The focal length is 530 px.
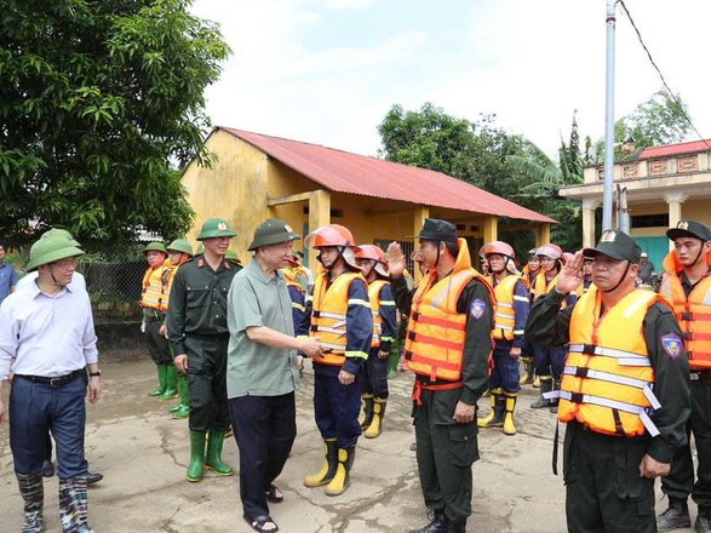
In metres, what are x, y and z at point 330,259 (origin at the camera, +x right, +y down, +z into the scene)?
(-0.20, -0.05, 4.20)

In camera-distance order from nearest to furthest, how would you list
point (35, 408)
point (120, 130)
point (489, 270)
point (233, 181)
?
point (35, 408)
point (489, 270)
point (120, 130)
point (233, 181)

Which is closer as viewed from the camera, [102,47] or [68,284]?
[68,284]

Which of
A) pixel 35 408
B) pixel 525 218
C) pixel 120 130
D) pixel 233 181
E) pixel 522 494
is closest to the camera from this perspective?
pixel 35 408

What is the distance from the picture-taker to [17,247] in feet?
30.0

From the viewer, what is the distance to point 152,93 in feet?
27.2

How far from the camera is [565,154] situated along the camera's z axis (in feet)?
71.5

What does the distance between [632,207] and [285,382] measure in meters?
19.0

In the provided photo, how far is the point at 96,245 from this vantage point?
9576mm

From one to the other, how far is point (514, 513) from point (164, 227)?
8.22 meters

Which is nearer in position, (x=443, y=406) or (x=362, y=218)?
(x=443, y=406)

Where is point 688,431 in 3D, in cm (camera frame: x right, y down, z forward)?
(217, 108, 341)

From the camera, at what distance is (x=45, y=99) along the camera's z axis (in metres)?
7.75

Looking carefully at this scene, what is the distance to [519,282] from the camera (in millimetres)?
6105

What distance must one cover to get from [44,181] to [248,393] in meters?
7.00

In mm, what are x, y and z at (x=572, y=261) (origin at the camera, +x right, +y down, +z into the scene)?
(1178, -30, 2856)

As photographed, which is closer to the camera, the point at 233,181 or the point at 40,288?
the point at 40,288

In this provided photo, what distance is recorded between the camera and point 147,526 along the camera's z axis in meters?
3.56

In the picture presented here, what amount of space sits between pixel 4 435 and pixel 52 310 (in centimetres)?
304

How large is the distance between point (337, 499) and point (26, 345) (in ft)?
7.80

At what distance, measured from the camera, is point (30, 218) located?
8.87 m

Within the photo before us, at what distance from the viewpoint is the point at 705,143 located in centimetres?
1808

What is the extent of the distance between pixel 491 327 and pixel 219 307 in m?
2.32
